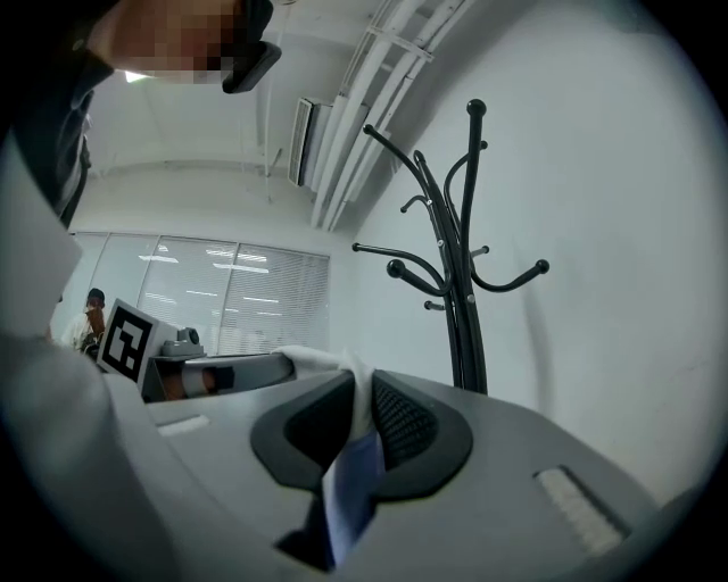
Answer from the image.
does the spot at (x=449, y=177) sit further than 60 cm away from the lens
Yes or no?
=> No
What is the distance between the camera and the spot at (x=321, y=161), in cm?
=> 135 cm
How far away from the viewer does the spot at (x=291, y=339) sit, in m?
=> 1.60 m
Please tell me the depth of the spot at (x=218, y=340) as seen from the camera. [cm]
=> 130 cm
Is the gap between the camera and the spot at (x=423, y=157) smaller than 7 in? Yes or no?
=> No
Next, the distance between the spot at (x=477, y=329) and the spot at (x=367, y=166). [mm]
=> 1640 mm
